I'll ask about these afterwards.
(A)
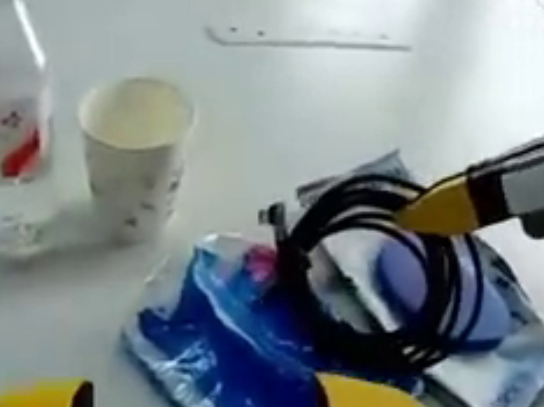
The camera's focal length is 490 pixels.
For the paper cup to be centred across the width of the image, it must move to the right.
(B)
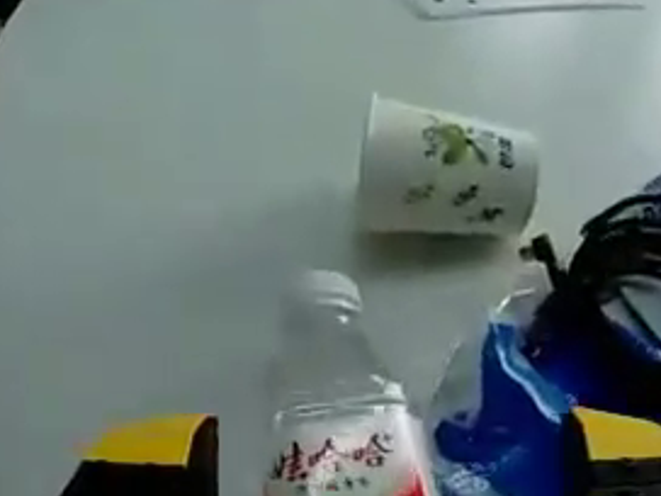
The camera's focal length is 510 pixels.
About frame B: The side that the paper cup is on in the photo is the right.
